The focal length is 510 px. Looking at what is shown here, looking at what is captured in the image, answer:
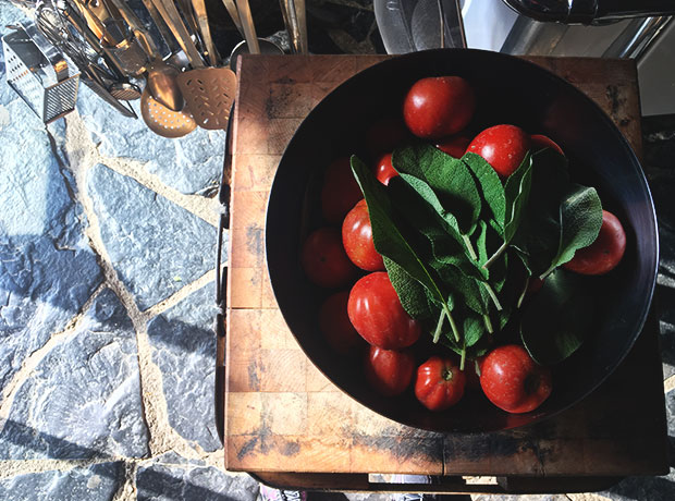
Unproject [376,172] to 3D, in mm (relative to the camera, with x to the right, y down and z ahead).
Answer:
(43, -87, 576)

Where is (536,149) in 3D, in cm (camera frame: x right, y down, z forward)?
(20, -10, 52)

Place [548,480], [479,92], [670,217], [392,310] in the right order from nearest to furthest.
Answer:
[392,310] → [479,92] → [548,480] → [670,217]

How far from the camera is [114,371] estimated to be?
1113 millimetres

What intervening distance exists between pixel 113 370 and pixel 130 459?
19 centimetres

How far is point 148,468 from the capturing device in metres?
1.10

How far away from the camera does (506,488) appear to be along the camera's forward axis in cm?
66

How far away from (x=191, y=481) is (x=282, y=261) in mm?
769

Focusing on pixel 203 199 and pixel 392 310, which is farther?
pixel 203 199

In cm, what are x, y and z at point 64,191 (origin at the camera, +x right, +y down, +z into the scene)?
(-61, -13, 116)

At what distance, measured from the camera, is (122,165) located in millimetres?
1156

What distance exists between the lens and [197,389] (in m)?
1.10

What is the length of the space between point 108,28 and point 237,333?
23.3 inches

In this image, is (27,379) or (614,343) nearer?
(614,343)

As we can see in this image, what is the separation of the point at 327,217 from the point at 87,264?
0.77 meters

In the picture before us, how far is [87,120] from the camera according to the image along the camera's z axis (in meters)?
1.17

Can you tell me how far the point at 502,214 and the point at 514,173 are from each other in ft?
0.12

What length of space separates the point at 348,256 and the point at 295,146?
129 millimetres

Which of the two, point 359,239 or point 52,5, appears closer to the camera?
point 359,239

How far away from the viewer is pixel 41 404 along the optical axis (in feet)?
3.66

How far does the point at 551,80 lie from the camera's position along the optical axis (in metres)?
0.52

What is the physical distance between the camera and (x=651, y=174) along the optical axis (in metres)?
1.06

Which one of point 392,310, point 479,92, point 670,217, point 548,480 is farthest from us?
point 670,217
